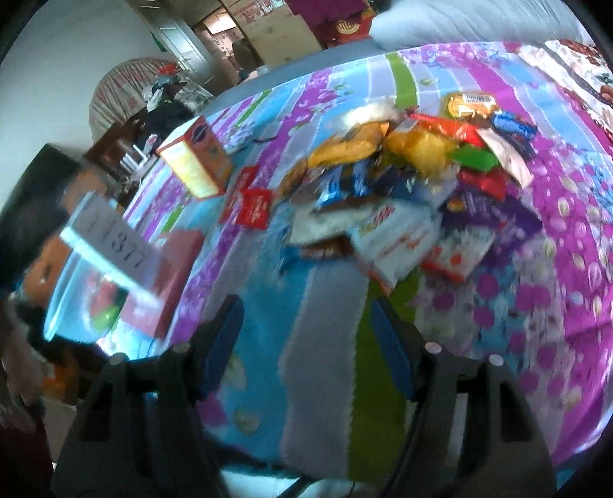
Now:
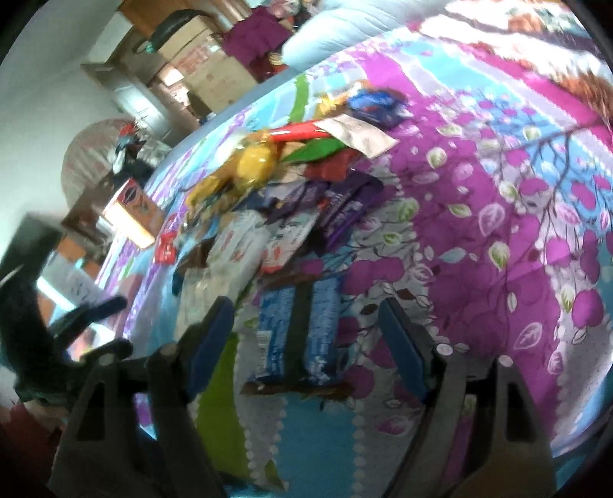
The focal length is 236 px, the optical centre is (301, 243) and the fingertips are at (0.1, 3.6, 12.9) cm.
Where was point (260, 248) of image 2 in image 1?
[433, 244]
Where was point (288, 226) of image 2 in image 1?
[466, 234]
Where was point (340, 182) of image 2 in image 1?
[501, 203]
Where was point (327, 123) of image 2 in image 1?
[485, 136]
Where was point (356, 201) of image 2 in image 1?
[519, 228]
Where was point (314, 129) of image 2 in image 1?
[472, 135]
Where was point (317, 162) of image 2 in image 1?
[476, 172]
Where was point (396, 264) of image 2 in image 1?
[545, 293]
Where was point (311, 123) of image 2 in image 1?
[465, 127]
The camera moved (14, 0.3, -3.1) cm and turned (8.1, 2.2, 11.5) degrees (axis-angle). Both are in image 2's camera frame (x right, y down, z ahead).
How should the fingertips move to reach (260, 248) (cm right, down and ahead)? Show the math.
Same point in image 1: (433, 244)
Lens distortion: too large to triangulate
Depth ~ 19.9 cm
Right of the camera = (x - centre x) * depth / focal length = (260 - 301) * 19.9 / 236 = -3.5 cm
Down from the camera = (y - centre y) * depth / focal length = (248 - 243) * 19.9 / 236 = 0.4 cm
Offset = (right, down, depth) - fingertips = (-3.5, 0.4, 19.9) - (0.1, 3.6, 12.9) = (-3.6, -3.2, 7.0) cm
Between the fingers? no
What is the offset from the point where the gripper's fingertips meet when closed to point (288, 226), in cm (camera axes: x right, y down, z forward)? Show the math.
Same point in image 1: (466, 234)
Lens distortion: too large to triangulate
Depth ~ 18.7 cm
Right of the camera = (x - centre x) * depth / focal length = (288 - 301) * 18.7 / 236 = -1.0 cm
Down from the camera = (y - centre y) * depth / focal length = (226 - 243) * 18.7 / 236 = -1.3 cm
Offset = (right, down, depth) - fingertips = (-1.0, -1.3, 18.7) - (0.1, 3.6, 12.9) = (-1.1, -4.9, 5.8) cm
Between the fingers? no
